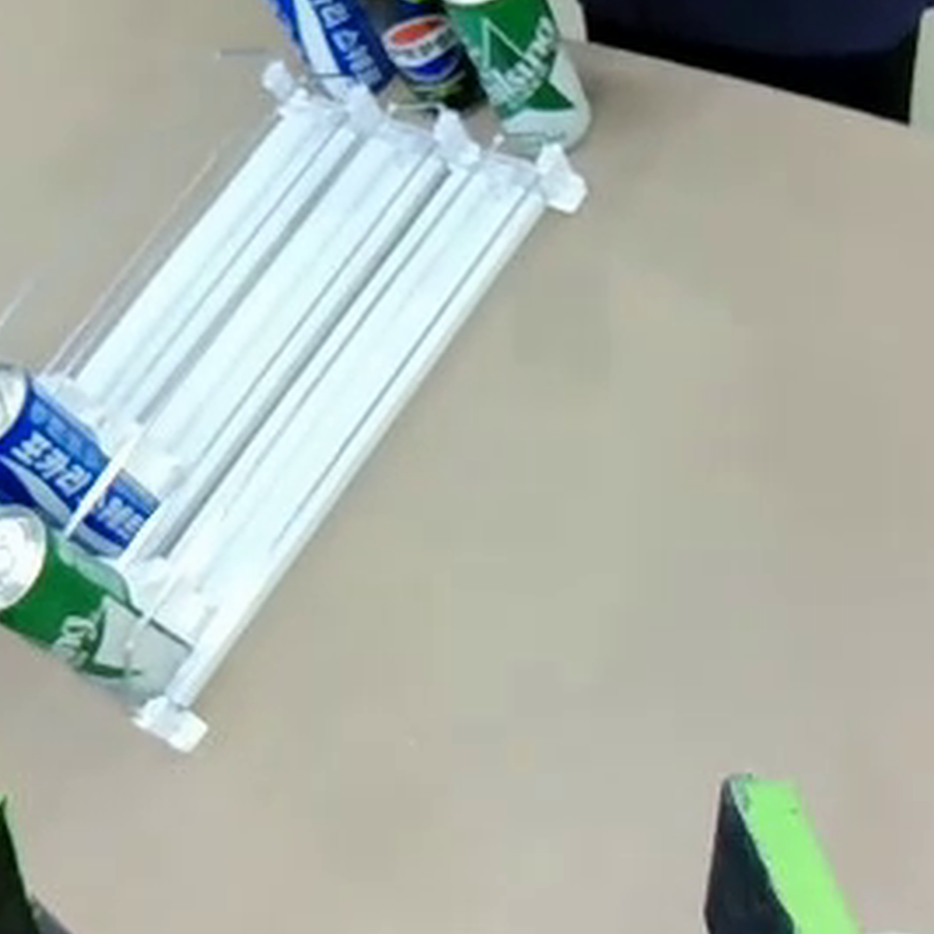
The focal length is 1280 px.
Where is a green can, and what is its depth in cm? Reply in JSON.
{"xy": [33, 582], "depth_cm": 54.3}
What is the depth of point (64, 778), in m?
0.65
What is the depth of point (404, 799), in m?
0.58
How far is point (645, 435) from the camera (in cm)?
62.4
